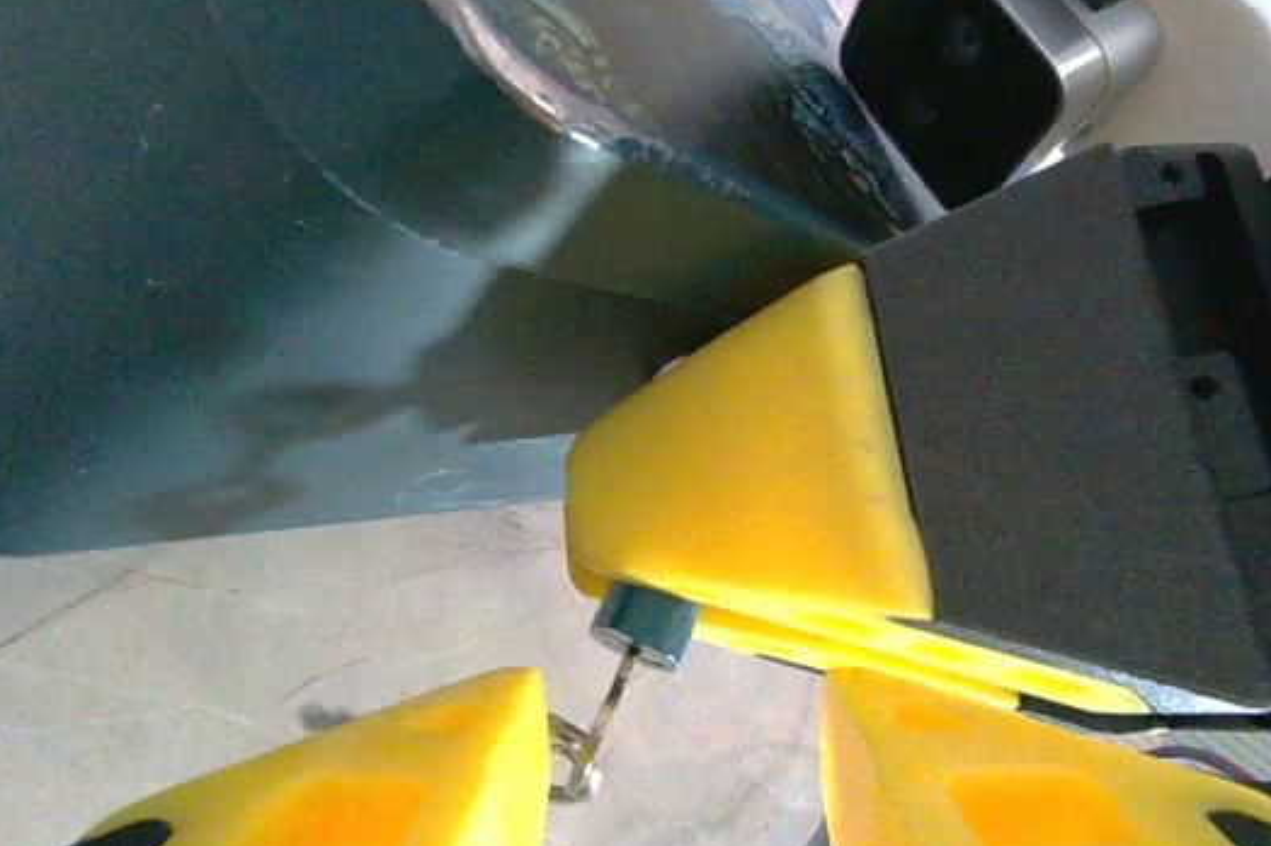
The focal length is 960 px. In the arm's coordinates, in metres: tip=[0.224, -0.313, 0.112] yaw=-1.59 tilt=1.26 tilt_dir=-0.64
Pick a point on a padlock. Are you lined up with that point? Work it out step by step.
Padlock: pixel (646, 624)
Going straight down, the gripper lands at: (105, 746)
Error right in the picture ~ 0.003 m
Error up in the picture ~ 0.010 m
Picture right, in the arm's axes = (cos(yaw), sin(yaw)) = (cos(-1.59), sin(-1.59)) = (-0.019, -1.000)
Picture up, in the arm's axes = (-sin(yaw), cos(yaw)) = (1.000, -0.019)
Move = error right * picture right + error up * picture up = 0.003 * (-0.019, -1.000) + 0.010 * (1.000, -0.019) = (0.010, -0.003) m
Goal = tip + move = (0.224, -0.313) + (0.010, -0.003) = (0.234, -0.316) m
Length of the move = sqrt(0.010**2 + (-0.003)**2) = 0.010 m
Lined up (within 0.02 m)? 0.010 < 0.02, so yes
